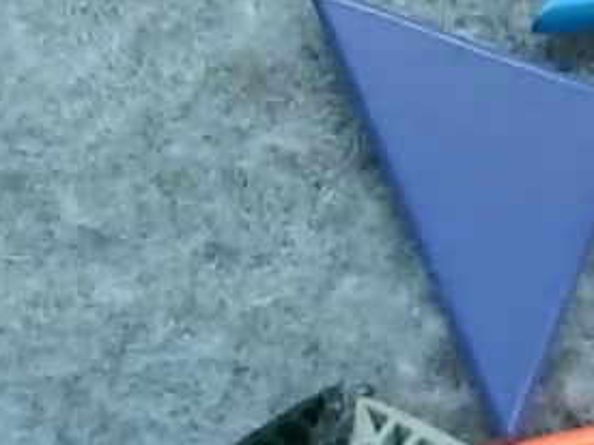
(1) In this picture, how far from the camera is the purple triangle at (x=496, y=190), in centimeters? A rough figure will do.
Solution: It's about 12 cm away.
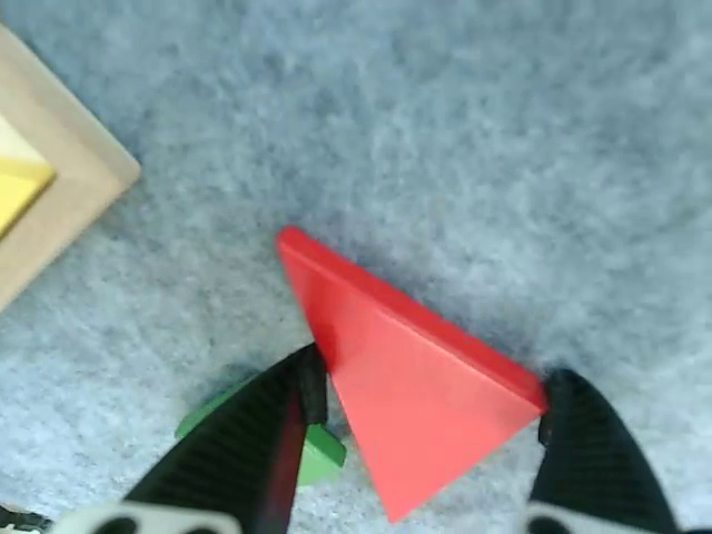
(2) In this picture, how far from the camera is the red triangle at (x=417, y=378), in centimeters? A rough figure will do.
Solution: It's about 11 cm away.
